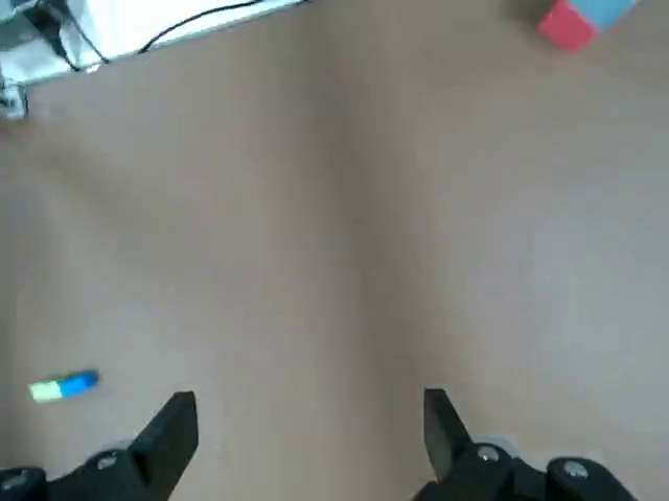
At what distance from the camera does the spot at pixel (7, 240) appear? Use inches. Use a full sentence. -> Along the camera's viewing axis, the spot at pixel (7, 240) is 23.6 inches out.
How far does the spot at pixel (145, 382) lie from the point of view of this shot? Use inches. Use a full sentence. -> The spot at pixel (145, 382) is at a depth of 23.5 inches.
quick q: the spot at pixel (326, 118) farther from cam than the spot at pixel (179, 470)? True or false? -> True
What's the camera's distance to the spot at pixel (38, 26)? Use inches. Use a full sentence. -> Seen from the camera, the spot at pixel (38, 26) lies at a depth of 21.8 inches.
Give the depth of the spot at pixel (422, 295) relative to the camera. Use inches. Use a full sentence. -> The distance between the lens and the spot at pixel (422, 295) is 21.8 inches.
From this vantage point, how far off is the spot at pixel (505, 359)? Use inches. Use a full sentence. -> Seen from the camera, the spot at pixel (505, 359) lies at a depth of 21.4 inches.
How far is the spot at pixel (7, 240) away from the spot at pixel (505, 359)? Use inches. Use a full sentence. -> The Euclidean distance from the spot at pixel (7, 240) to the spot at pixel (505, 359) measures 29.1 inches.
